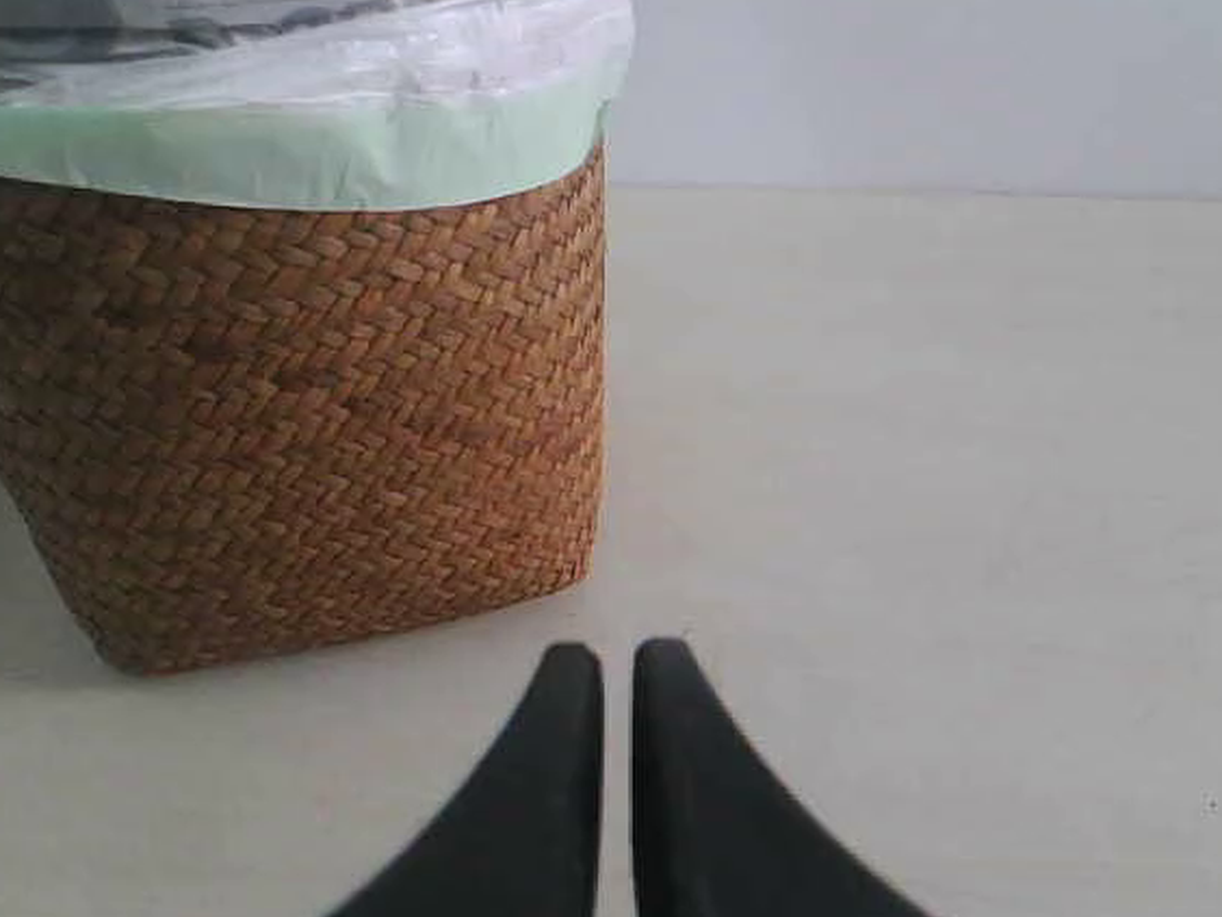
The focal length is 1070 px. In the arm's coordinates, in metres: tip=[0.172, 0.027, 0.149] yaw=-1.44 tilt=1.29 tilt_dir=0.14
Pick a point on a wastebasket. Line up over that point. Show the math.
Wastebasket: pixel (304, 430)
Where the gripper would land: below the image
Offset right in the image ≈ -0.084 m
Offset up in the image ≈ 0.148 m
Image right, in the arm's axes = (cos(yaw), sin(yaw)) = (cos(-1.44), sin(-1.44)) = (0.130, -0.991)
Image up, in the arm's axes = (-sin(yaw), cos(yaw)) = (0.991, 0.130)
Move = offset right * image right + offset up * image up = -0.084 * (0.130, -0.991) + 0.148 * (0.991, 0.130) = (0.136, 0.102) m
Target = tip + move = (0.172, 0.027) + (0.136, 0.102) = (0.308, 0.129) m
Length of the move = sqrt(0.136^2 + 0.102^2) = 0.170 m
Lined up to begin with (within 0.02 m)? 0.170 >= 0.02, so no
